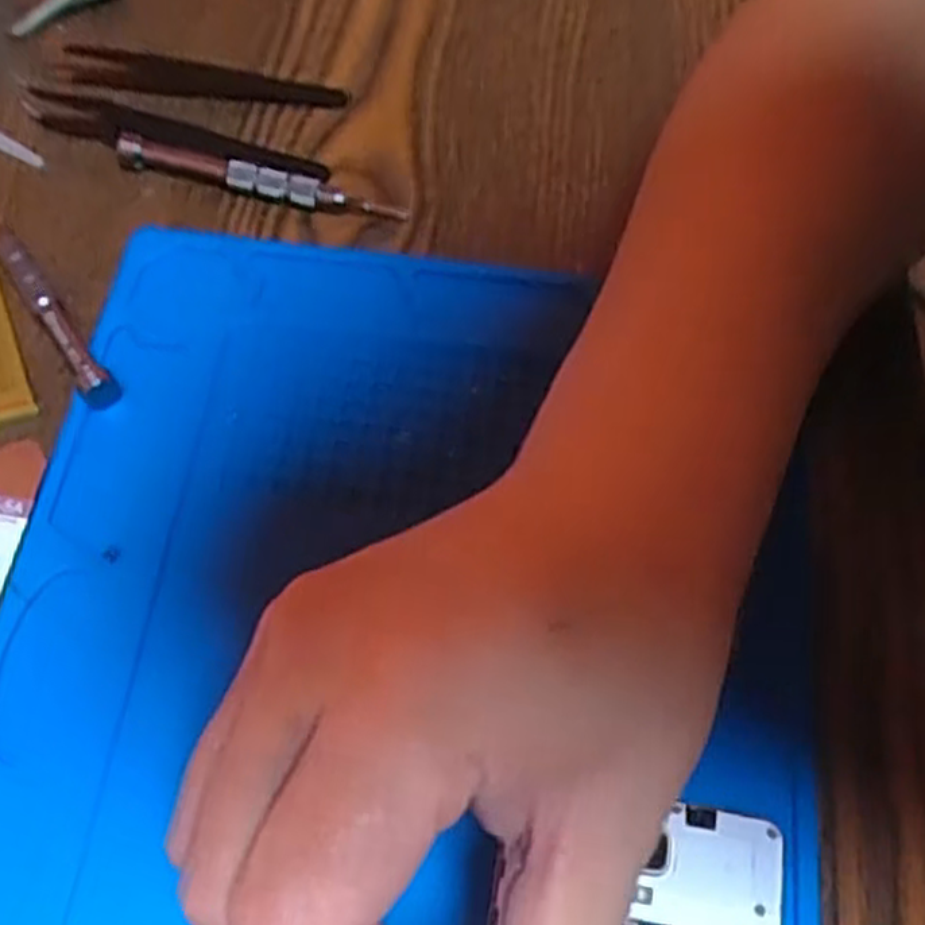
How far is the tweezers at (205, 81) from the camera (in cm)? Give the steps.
Opposite edges: (63, 60), (350, 100)
True span across the line of sight ~ 10.9 cm
Span in pixels = sqrt((350 - 63)**2 + (100 - 60)**2) = 290 px
Focal length ~ 980 px
Depth = focal length * true span / span in pixels = 980 * 10.9 / 290 = 36.8 cm
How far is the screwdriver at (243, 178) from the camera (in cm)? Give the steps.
Opposite edges: (115, 146), (406, 220)
True span across the line of sight ~ 10.6 cm
Span in pixels = sqrt((406 - 115)**2 + (220 - 146)**2) = 300 px
Depth = focal length * true span / span in pixels = 980 * 10.6 / 300 = 34.6 cm
